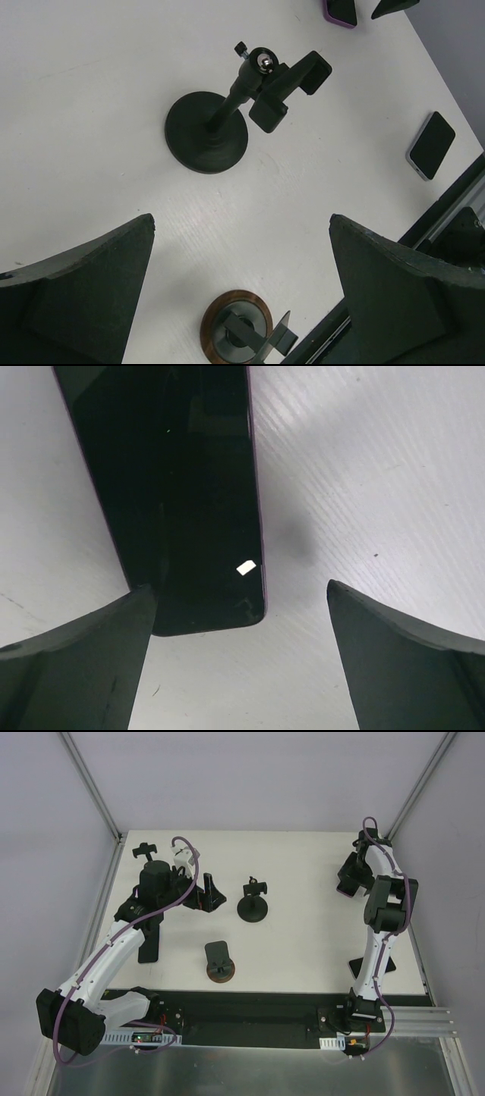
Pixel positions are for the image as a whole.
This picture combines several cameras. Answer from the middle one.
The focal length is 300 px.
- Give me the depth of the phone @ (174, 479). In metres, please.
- 0.130 m
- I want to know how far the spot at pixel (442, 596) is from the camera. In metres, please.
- 0.182 m
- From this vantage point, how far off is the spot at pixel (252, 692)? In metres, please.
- 0.220 m
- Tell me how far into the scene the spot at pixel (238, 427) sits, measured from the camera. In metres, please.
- 0.120 m
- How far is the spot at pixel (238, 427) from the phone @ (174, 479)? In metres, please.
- 0.035 m
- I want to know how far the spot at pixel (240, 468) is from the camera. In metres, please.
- 0.128 m
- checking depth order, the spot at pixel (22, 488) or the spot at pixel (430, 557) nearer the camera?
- the spot at pixel (22, 488)
